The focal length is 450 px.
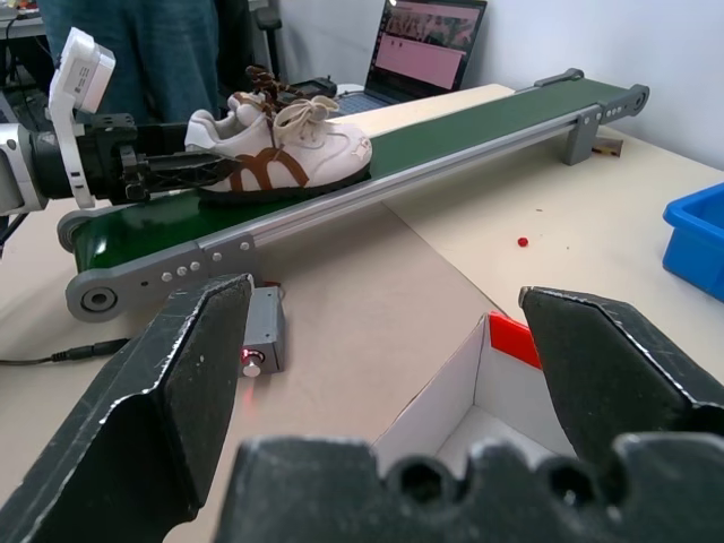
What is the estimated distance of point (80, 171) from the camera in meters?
0.306

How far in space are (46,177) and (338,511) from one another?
0.355 meters

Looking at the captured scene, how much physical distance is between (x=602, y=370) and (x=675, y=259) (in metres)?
0.389

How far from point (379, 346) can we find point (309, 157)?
0.546 feet

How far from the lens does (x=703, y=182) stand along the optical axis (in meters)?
0.511

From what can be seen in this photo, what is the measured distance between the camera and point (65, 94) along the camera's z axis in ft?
0.944

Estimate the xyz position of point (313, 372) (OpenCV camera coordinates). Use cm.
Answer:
(-3.1, 7.3, 32.3)

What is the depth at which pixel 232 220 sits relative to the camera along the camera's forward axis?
362mm

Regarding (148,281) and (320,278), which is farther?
(320,278)

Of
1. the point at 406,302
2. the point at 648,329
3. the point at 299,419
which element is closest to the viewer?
the point at 648,329

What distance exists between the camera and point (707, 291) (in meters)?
0.368

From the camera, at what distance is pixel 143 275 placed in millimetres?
317

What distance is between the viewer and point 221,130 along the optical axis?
0.362 m

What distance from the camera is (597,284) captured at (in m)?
0.389

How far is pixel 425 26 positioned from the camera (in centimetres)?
93.1

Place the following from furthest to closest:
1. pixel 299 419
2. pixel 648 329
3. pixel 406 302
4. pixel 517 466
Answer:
pixel 406 302, pixel 299 419, pixel 648 329, pixel 517 466

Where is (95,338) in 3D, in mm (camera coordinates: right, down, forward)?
(-211, 54, 357)

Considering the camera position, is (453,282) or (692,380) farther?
(453,282)

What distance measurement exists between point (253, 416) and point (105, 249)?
0.551 ft

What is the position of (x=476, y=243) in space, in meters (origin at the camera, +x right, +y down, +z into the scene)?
(0.118, -0.028, 0.442)

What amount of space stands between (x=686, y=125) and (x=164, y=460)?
2.303ft

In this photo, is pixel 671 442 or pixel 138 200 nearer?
pixel 671 442

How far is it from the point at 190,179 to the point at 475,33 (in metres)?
0.704
